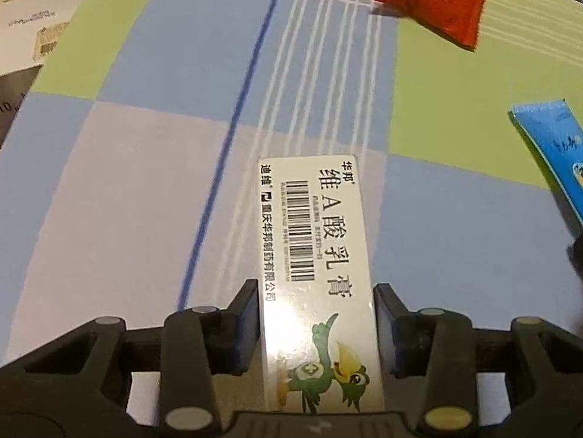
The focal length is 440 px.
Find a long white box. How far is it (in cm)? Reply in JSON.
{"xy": [317, 260], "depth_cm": 14.4}
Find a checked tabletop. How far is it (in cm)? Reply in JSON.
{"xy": [141, 117], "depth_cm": 19.9}
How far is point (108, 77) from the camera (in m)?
0.208
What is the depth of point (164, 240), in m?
0.176
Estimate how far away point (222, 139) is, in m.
0.198
